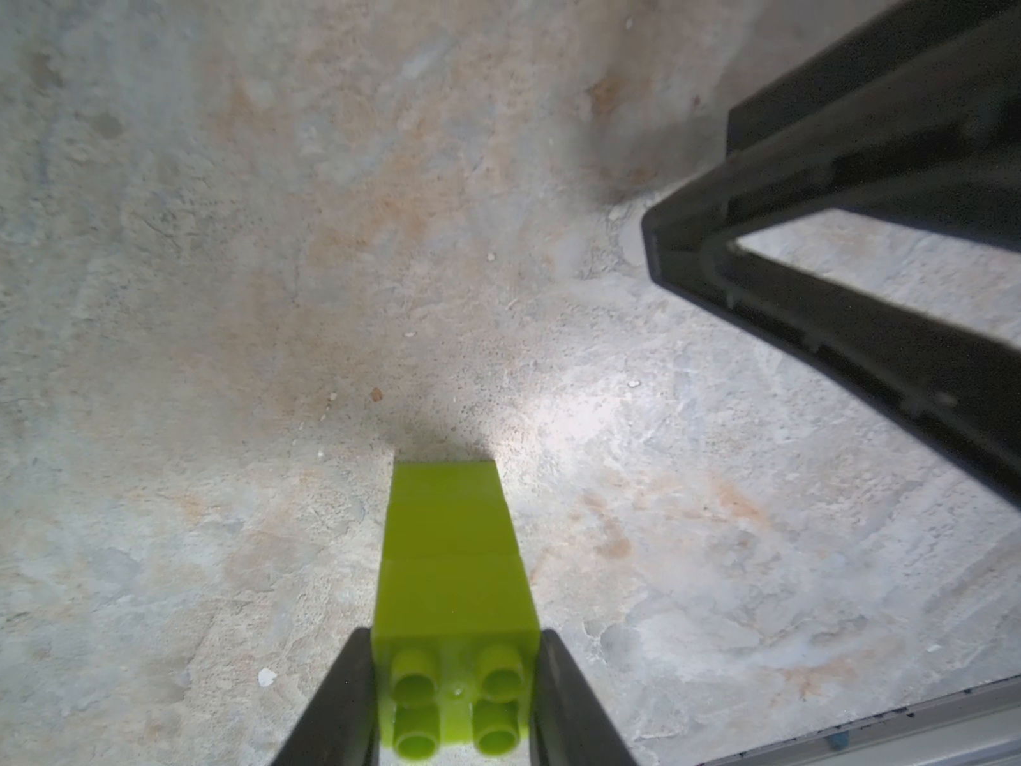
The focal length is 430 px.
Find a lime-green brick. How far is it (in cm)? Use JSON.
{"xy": [458, 631], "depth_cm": 7.9}
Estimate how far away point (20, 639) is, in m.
0.142
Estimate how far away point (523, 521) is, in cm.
13.6
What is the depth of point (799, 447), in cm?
13.1
